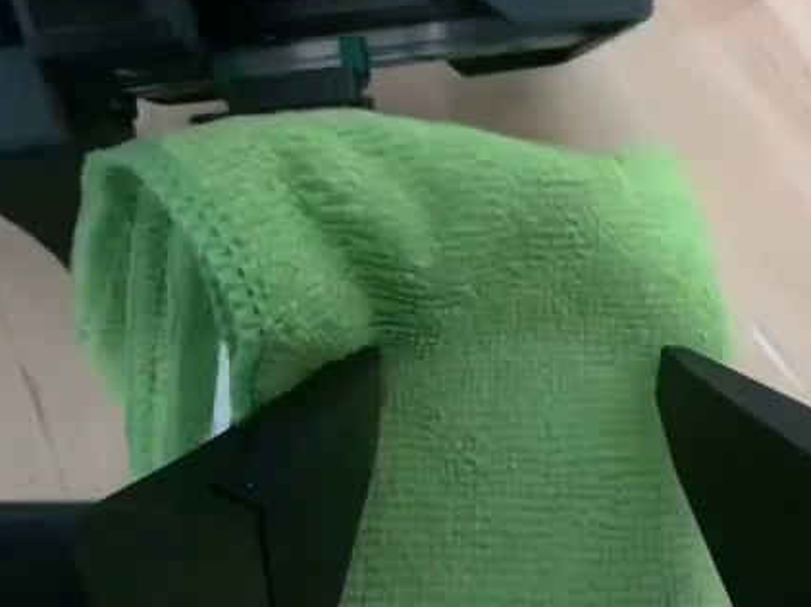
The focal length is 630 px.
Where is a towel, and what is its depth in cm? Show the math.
Position in the image: (476, 261)
Edge pixels: (95, 358), (725, 358)
Size in pixels = 725 - 95 = 630 px
Real size ≈ 11.4 cm
Distance from the camera = focal length · real size / size in pixels = 630 · 11.4 / 630 = 11.4 cm
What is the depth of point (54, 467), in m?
0.138
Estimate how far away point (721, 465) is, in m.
0.086
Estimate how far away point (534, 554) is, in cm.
11.4
